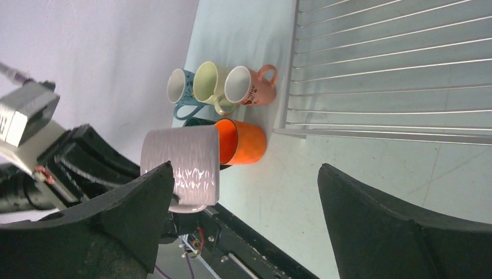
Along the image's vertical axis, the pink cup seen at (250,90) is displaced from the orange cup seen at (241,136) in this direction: up.
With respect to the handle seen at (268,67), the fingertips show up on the left side of the frame.
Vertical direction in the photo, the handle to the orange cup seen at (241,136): down.
